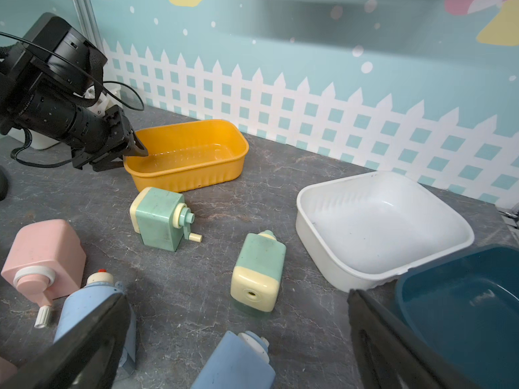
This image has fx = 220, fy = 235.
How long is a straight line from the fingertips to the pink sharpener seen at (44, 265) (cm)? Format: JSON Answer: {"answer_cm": 26.9}
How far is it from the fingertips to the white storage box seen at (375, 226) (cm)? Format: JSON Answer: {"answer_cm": 40.9}
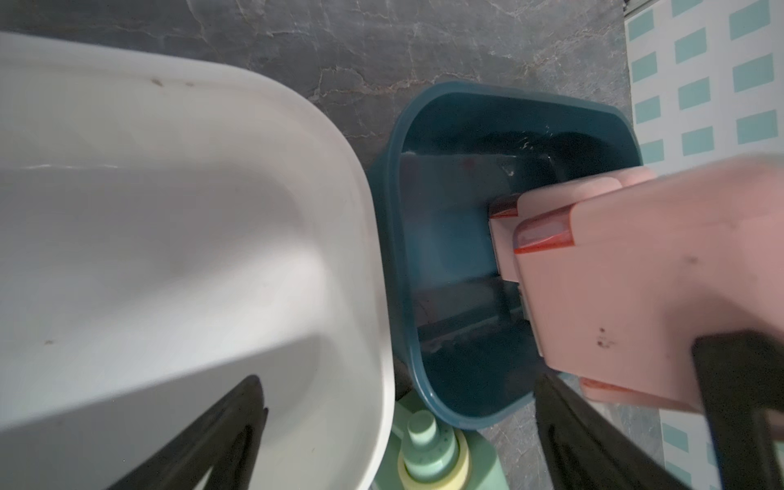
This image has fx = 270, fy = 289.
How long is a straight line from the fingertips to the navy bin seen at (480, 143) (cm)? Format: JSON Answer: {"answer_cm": 17.9}
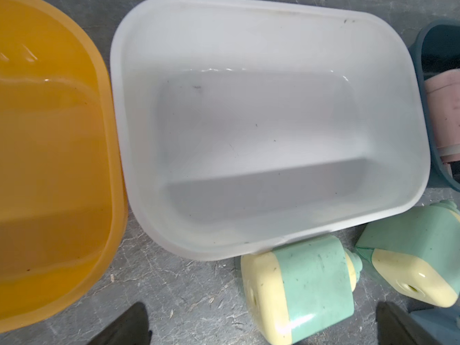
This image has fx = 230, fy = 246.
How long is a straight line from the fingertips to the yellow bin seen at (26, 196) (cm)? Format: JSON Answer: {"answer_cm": 18.6}
